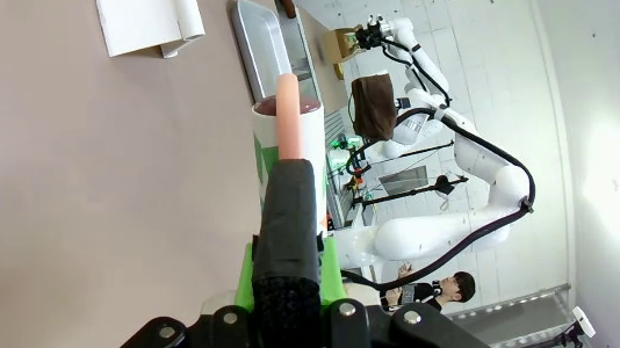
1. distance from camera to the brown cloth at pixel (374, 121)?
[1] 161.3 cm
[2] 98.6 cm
[2]
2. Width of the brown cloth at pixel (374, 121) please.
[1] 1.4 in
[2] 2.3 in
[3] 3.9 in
[3]
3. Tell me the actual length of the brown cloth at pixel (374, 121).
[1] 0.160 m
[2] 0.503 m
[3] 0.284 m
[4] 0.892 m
[1]
